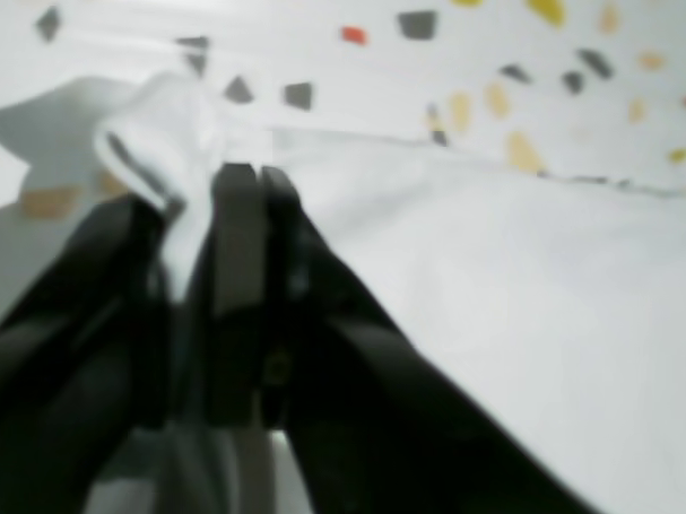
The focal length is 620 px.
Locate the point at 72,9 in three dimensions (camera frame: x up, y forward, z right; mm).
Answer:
(49, 113, -53)

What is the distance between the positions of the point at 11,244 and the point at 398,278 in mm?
80

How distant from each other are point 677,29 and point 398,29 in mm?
98

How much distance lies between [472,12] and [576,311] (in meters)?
0.078

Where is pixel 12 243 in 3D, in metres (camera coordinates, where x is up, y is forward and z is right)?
(0.002, 0.101, -0.059)

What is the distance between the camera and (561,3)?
0.181 metres

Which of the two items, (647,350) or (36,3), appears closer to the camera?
(36,3)

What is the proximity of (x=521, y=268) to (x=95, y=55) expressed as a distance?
4.24 inches

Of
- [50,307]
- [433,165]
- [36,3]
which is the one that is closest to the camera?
[50,307]

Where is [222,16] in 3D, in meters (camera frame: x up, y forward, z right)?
(0.052, 0.129, -0.026)

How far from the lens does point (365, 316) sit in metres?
0.083

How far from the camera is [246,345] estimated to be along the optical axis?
9.4 cm

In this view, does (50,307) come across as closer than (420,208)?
Yes

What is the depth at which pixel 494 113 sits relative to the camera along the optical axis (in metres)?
0.162

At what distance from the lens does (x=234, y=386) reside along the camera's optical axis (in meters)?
0.096

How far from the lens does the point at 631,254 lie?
0.176 meters

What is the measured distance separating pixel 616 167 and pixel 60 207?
5.61 inches

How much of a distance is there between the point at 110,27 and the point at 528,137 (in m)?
0.105

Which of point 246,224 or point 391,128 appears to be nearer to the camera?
point 246,224

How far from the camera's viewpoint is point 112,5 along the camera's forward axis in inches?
4.61

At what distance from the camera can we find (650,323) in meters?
0.174

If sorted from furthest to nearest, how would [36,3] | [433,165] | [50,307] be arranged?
[433,165]
[36,3]
[50,307]

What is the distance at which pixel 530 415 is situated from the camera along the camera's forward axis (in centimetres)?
15.2
